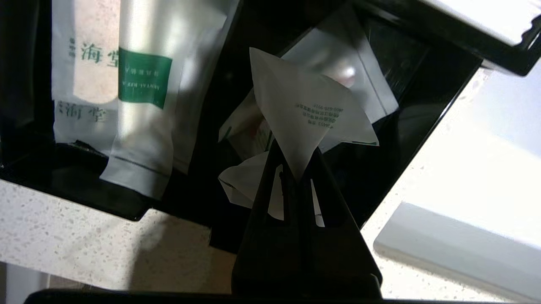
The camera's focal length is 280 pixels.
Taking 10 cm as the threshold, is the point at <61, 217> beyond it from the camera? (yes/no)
Yes.
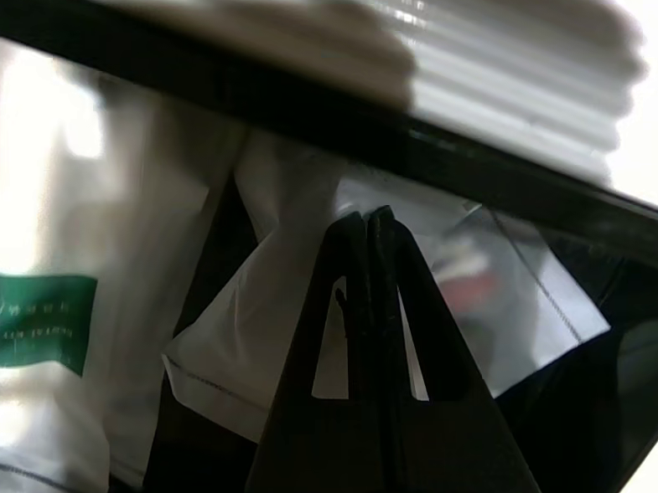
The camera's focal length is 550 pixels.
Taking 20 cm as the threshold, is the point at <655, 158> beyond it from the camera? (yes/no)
No.
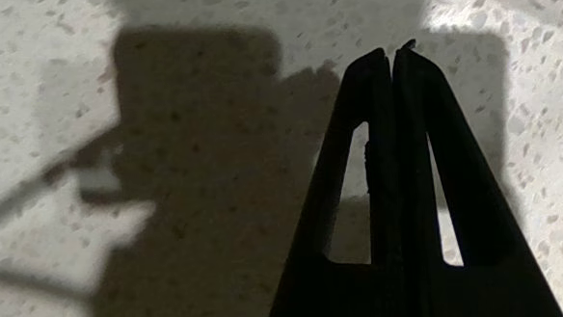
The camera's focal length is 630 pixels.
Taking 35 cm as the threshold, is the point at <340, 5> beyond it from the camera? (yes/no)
No.
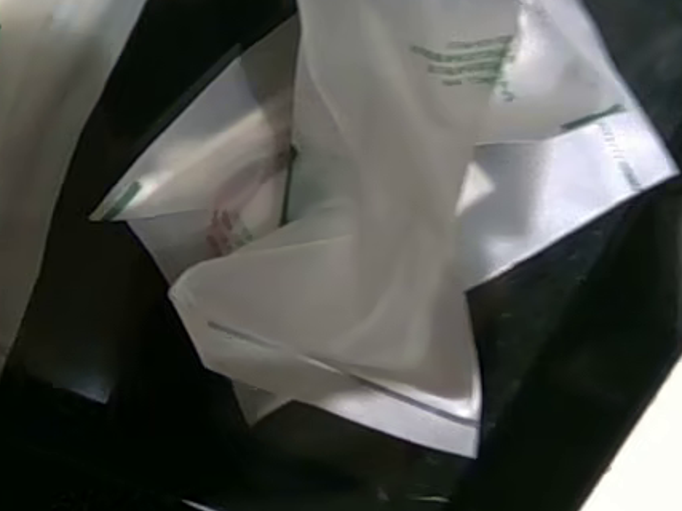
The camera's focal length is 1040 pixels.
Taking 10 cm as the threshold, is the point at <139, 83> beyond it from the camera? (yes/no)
Yes.
